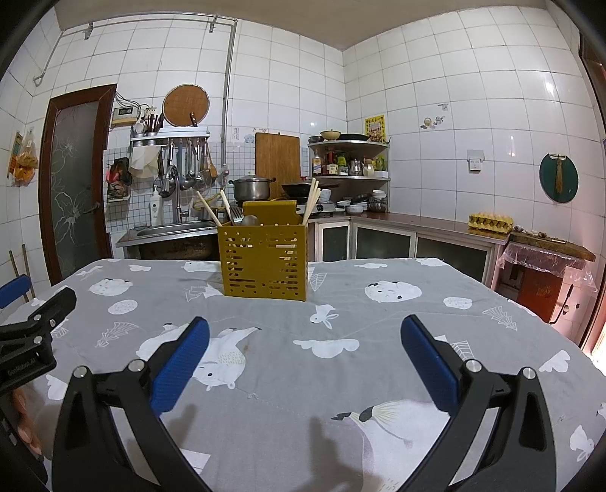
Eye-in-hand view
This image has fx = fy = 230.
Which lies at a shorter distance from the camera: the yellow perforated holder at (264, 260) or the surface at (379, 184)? yellow perforated holder at (264, 260)
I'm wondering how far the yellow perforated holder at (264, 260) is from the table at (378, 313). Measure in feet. 0.7
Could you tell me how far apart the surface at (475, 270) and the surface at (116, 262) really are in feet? 5.1
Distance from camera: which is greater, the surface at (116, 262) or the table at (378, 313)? surface at (116, 262)
